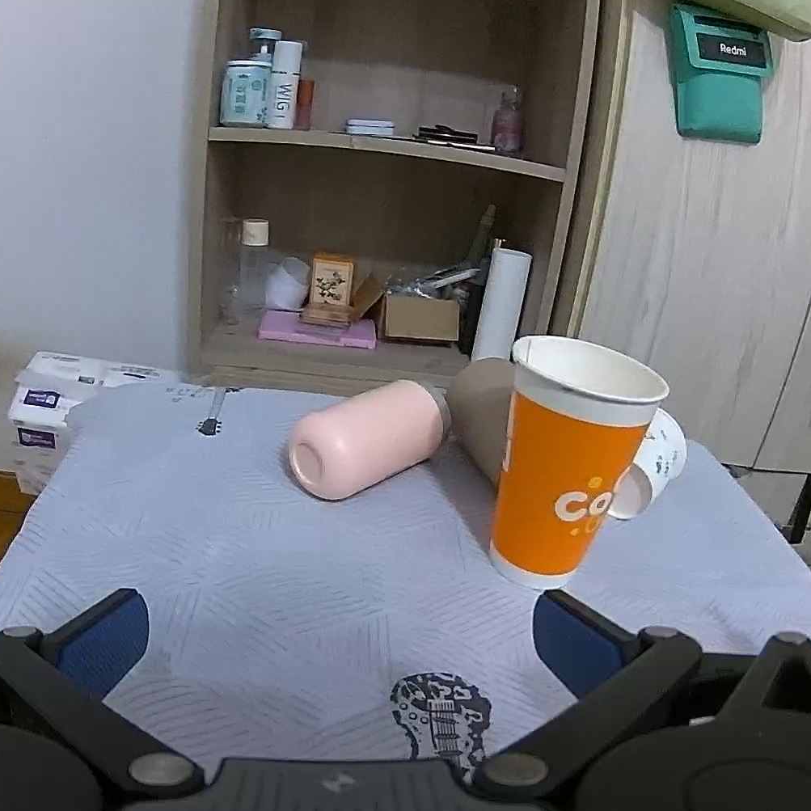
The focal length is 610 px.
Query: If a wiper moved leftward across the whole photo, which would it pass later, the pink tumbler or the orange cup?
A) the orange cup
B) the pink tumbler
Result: B
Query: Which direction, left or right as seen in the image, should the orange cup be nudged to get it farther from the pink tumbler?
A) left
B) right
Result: B
